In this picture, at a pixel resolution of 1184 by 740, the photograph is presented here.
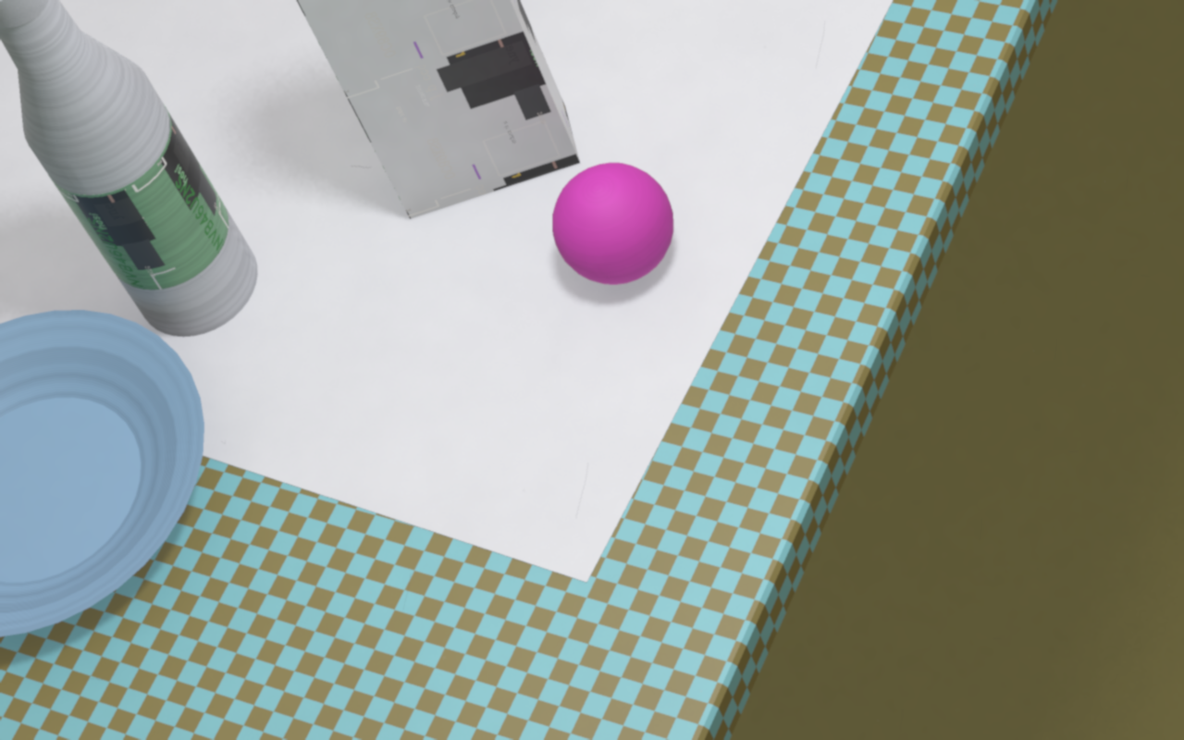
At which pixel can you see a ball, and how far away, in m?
(612, 223), 1.349 m

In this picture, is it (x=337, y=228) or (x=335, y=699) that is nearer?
(x=335, y=699)

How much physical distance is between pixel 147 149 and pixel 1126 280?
1.12 meters

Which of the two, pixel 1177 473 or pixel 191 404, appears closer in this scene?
pixel 191 404

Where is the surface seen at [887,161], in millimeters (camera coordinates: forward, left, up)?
(1392, -134, 95)

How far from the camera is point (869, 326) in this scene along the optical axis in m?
1.35

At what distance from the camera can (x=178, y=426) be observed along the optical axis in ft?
4.57

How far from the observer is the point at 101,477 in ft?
4.60

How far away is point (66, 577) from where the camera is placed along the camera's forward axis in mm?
1373

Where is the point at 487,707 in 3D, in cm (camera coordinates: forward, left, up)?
(129.1, 4.4, -14.2)

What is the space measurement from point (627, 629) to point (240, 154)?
0.35 m

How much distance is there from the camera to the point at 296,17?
1533 millimetres

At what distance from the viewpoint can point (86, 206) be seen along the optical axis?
1.36 metres

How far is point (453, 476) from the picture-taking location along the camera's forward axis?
1358 mm

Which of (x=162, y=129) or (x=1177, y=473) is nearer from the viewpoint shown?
(x=162, y=129)

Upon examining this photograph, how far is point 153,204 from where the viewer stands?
4.464 ft

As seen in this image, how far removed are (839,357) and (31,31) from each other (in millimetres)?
373

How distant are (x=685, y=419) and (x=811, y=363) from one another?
60mm
